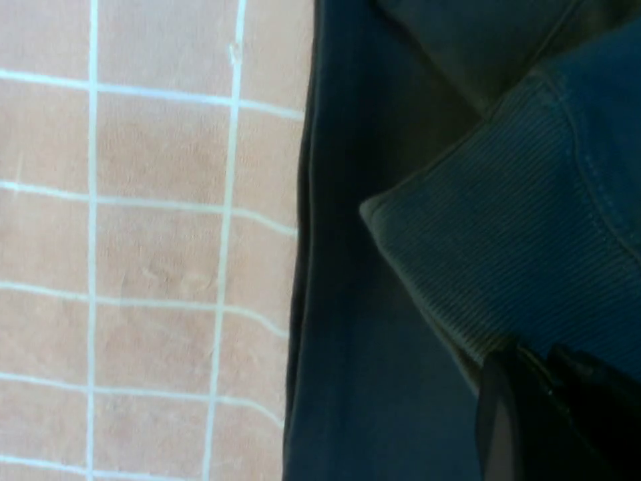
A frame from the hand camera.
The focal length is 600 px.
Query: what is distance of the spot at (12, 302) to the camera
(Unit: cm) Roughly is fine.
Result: 23 cm
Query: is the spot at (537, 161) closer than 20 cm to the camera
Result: yes
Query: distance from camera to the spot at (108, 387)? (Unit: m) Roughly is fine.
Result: 0.24 m
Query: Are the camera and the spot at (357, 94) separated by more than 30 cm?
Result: no
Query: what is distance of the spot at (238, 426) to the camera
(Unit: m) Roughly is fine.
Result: 0.25 m
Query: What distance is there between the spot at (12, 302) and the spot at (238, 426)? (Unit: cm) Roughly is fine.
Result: 10 cm
